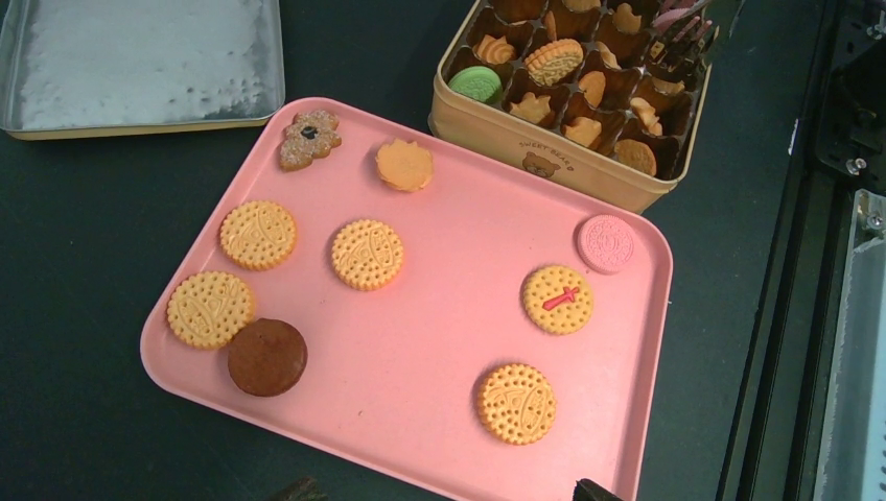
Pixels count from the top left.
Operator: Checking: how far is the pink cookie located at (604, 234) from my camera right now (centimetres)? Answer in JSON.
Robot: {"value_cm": 32.8}
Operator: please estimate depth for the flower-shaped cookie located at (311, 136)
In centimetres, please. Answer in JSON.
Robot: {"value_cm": 32.3}
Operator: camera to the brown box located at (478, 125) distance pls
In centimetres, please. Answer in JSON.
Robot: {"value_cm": 31.5}
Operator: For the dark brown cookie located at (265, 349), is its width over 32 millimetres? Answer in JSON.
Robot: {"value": true}
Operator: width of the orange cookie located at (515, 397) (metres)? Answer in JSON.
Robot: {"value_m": 0.049}
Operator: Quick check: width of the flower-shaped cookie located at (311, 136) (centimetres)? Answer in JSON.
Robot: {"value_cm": 4.0}
